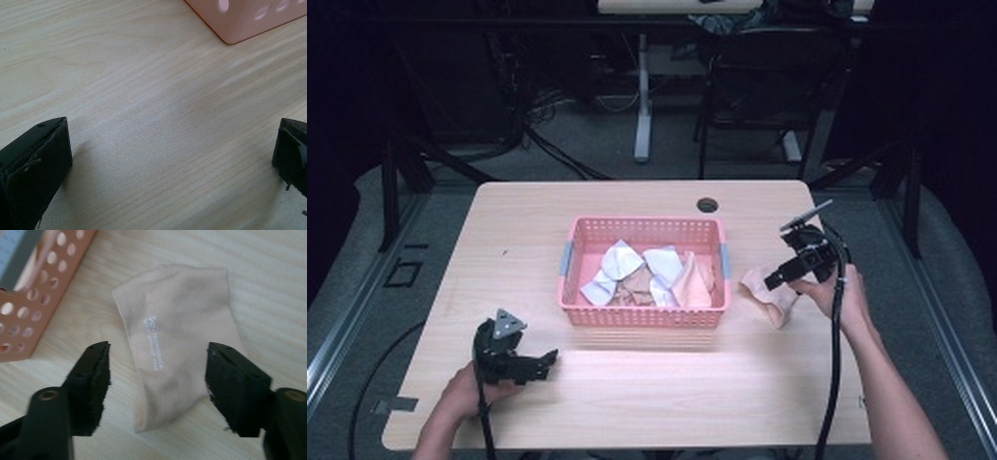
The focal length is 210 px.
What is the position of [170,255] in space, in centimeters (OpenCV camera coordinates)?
(1.4, -7.5, 17.6)

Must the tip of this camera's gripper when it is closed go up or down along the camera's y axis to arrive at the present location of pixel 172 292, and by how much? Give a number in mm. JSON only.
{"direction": "up", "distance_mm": 47}

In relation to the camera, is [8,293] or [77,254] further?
[77,254]

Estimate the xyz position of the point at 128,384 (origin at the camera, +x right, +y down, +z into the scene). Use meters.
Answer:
(-0.021, 0.033, 0.174)

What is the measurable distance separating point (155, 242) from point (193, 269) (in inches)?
1.67

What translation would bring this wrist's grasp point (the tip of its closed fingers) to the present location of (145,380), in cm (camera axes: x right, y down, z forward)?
(-0.8, 2.2, 5.4)

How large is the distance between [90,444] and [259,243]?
0.707 feet

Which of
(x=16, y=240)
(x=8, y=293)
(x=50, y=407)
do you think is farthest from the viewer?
(x=8, y=293)

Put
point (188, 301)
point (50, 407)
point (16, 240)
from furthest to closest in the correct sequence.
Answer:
point (188, 301) → point (16, 240) → point (50, 407)

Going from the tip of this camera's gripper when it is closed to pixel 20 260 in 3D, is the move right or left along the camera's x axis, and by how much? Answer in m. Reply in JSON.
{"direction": "left", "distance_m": 0.071}

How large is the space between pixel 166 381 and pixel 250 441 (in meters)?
0.078

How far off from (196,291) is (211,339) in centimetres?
3.9

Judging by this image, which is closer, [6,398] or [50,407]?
[50,407]

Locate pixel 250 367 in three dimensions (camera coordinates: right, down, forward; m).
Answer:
(0.035, 0.008, 0.077)

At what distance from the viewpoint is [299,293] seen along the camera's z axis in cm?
16.5

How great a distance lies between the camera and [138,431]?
0.171m

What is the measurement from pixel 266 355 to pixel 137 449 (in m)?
0.126

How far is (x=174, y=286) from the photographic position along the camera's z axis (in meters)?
0.163

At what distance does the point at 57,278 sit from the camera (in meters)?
0.161

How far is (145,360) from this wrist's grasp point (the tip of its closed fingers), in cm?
5.8

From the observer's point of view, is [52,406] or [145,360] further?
[145,360]

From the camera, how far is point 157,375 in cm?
16.7

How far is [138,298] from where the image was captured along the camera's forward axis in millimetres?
167

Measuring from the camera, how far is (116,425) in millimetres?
173

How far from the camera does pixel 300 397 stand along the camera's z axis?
69mm

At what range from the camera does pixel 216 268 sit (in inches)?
6.61
